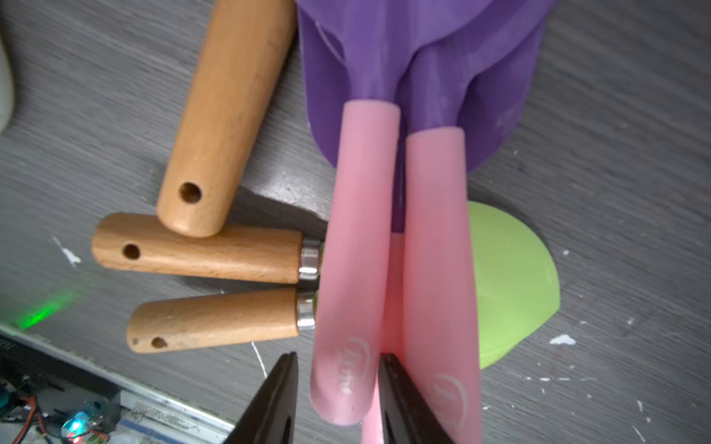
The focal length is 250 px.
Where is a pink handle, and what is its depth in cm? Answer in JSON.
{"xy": [373, 128], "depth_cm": 6.9}
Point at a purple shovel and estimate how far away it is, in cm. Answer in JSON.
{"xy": [379, 31], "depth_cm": 6.7}
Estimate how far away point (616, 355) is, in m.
0.123
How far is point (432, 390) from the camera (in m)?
0.067
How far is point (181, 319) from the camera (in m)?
0.116
